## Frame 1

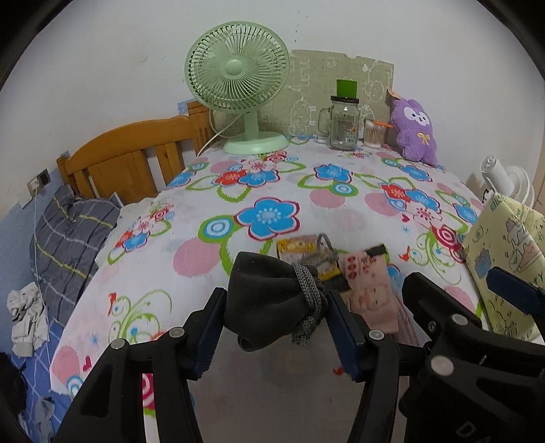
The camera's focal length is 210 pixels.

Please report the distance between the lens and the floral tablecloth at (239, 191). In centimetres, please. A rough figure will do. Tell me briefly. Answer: Somewhere near 33 cm.
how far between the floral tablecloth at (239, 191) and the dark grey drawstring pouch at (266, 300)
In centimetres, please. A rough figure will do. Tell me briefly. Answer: Approximately 26 cm.
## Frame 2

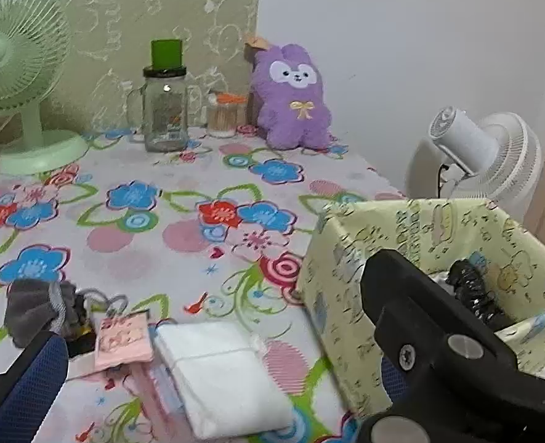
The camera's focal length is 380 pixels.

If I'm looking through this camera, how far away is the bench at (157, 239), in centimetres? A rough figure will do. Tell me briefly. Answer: Somewhere near 39 cm.
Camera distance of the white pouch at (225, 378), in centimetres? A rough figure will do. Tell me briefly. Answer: The camera is 21 cm from the white pouch at (225, 378).
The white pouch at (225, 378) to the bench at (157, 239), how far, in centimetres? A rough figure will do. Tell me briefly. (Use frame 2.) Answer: Looks like 22 cm.
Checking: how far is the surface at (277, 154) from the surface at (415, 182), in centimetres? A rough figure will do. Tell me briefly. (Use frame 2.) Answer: Approximately 53 cm.
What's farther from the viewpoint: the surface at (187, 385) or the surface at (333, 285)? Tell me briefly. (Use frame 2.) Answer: The surface at (333, 285) is further away.
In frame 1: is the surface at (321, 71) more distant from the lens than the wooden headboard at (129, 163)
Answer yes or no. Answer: No
